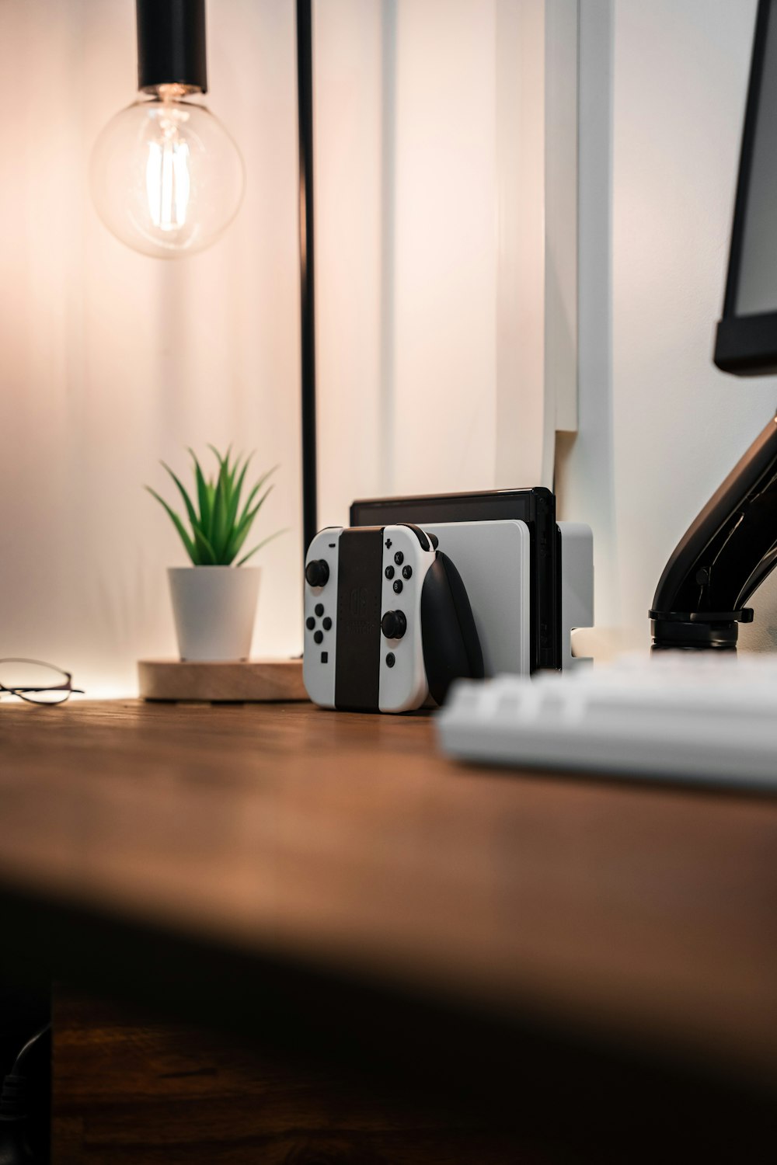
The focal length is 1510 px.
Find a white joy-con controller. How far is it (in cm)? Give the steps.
Position in the image: (366, 619)
Edges: (361, 707), (373, 528)
Apparent size = √((373 - 361)² + (707 - 528)²) = 179 px
Physical size ≈ 10.4 cm
Distance = focal length × physical size / apparent size = 1510 × 10.4 / 179 = 87.7 cm
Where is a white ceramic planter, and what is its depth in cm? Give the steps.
Position in the image: (214, 610)
Edges: (214, 566), (216, 659)
Apparent size = √((216 - 214)² + (659 - 566)²) = 93 px
Physical size ≈ 6.2 cm
Distance = focal length × physical size / apparent size = 1510 × 6.2 / 93 = 100.7 cm
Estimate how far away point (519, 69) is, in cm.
105.8
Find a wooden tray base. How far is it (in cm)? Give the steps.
Position in the image: (221, 680)
Edges: (137, 678), (302, 682)
Apparent size = √((302 - 137)² + (682 - 678)²) = 165 px
Physical size ≈ 10.4 cm
Distance = focal length × physical size / apparent size = 1510 × 10.4 / 165 = 95.2 cm
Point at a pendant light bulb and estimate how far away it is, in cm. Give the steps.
Position in the image: (167, 175)
Edges: (158, 85), (174, 258)
Apparent size = √((174 - 158)² + (258 - 85)²) = 174 px
Physical size ≈ 11.4 cm
Distance = focal length × physical size / apparent size = 1510 × 11.4 / 174 = 98.9 cm
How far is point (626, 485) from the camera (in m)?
1.027
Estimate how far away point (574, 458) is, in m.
1.058
